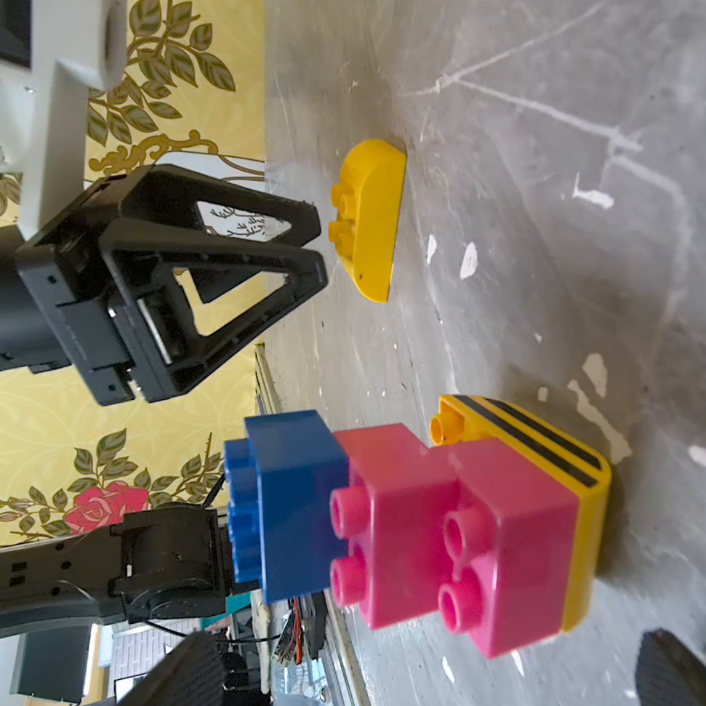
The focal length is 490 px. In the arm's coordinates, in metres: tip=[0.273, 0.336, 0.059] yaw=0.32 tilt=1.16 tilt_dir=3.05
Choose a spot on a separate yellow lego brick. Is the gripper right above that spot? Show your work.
Separate yellow lego brick: pixel (366, 198)
Spot straight below the gripper: (501, 634)
Offset right in the picture ≈ -0.123 m
Offset up in the picture ≈ 0.111 m
Picture right, in the arm's axes = (cos(yaw), sin(yaw)) = (cos(0.32), sin(0.32)) = (0.949, 0.315)
Picture up, in the arm's axes = (-sin(yaw), cos(yaw)) = (-0.315, 0.949)
Move = offset right * picture right + offset up * picture up = -0.123 * (0.949, 0.315) + 0.111 * (-0.315, 0.949) = (-0.152, 0.067) m
Goal = tip + move = (0.273, 0.336) + (-0.152, 0.067) = (0.121, 0.403) m
Distance to move = sqrt((-0.152)^2 + 0.067^2) = 0.166 m
Lined up (within 0.02 m)? 0.166 >= 0.02, so no
